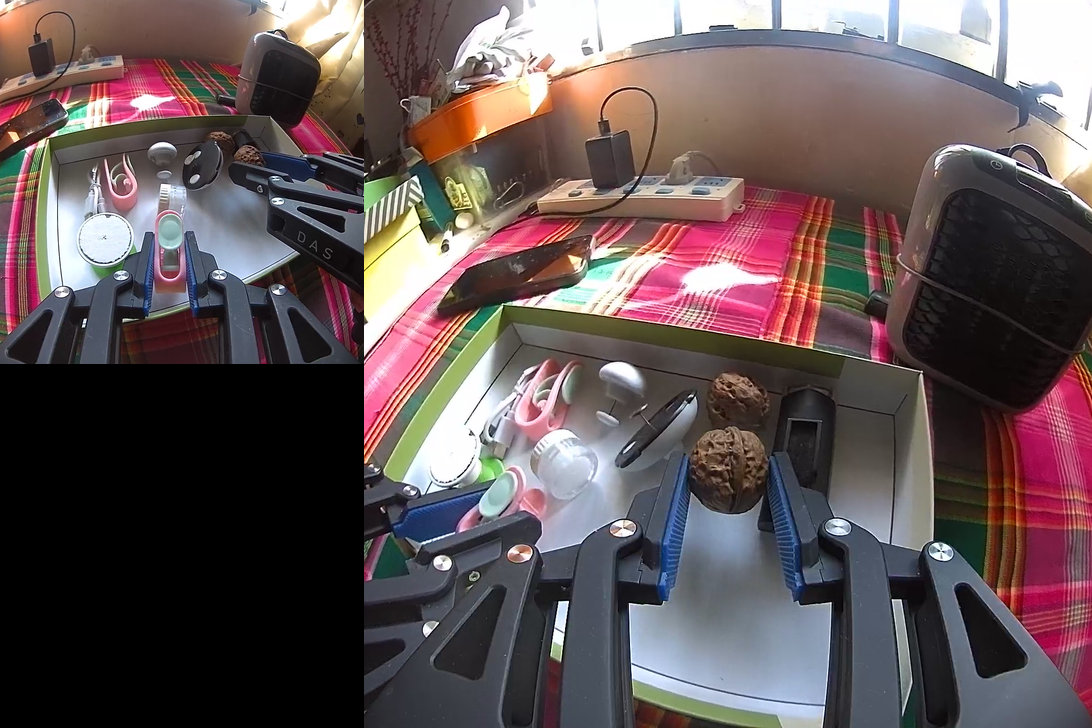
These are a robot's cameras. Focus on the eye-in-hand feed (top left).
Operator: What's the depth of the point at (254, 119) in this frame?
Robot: approximately 207 mm
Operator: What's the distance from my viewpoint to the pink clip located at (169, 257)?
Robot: approximately 101 mm
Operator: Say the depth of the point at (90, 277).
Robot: approximately 109 mm
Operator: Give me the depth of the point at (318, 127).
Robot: approximately 326 mm
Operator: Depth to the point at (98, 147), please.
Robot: approximately 164 mm
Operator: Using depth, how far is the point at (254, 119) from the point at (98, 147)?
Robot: approximately 170 mm
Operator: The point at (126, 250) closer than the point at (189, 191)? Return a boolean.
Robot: true
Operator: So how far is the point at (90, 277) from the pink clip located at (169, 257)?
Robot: approximately 60 mm
